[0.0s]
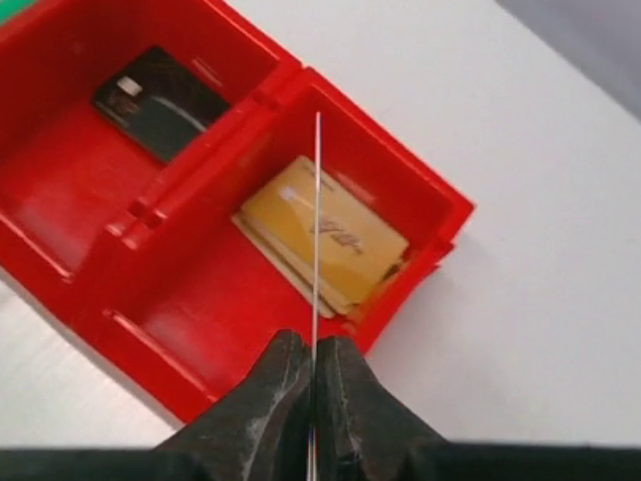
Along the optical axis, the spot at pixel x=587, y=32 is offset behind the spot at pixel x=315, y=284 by 15.8 cm.
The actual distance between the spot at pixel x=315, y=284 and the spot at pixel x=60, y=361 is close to 14.2 cm.
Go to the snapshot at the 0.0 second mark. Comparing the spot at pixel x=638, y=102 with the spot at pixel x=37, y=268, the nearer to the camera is the spot at pixel x=37, y=268.
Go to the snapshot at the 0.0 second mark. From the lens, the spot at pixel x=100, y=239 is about 28.4 cm away.
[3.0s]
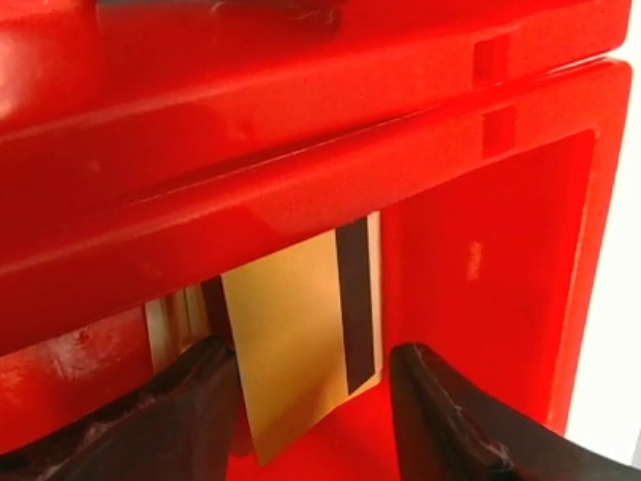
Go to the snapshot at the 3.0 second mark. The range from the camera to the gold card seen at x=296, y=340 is 15.0 cm.
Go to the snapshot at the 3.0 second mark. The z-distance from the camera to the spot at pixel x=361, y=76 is 7.8 cm.
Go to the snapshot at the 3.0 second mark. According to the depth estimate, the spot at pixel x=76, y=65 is 8.0 cm from the camera.
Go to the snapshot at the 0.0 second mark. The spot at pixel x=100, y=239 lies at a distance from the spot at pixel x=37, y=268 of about 4.4 cm.
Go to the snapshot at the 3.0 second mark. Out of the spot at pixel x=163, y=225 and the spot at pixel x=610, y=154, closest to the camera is the spot at pixel x=163, y=225.
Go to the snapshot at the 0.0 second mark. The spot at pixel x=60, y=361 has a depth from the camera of 32.6 cm.
